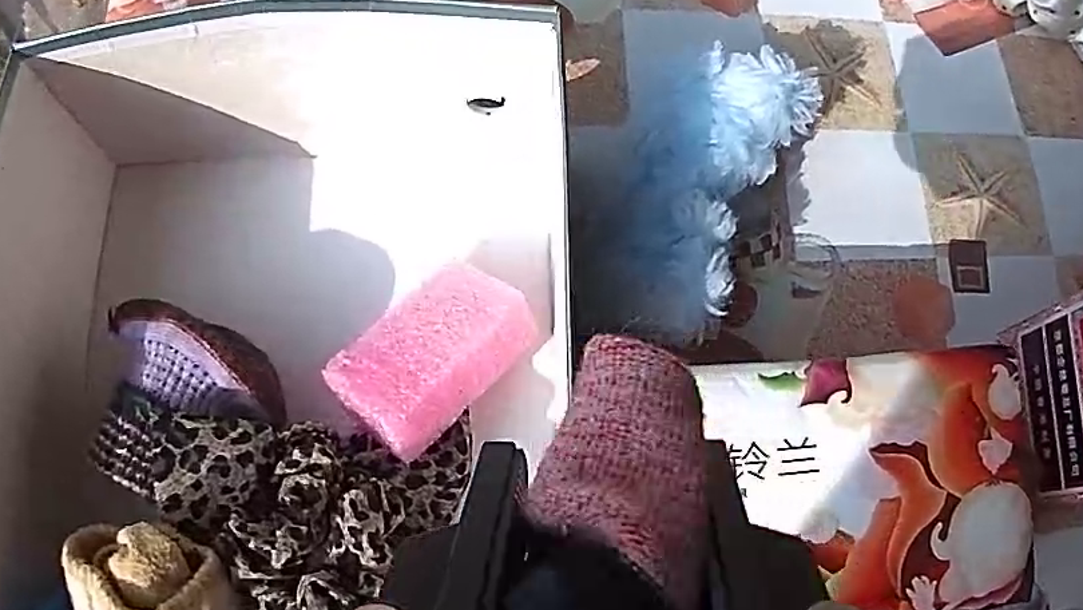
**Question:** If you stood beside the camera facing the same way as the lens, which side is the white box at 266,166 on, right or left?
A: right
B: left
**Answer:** B

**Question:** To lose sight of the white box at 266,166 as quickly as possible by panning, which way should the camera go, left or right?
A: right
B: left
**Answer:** A

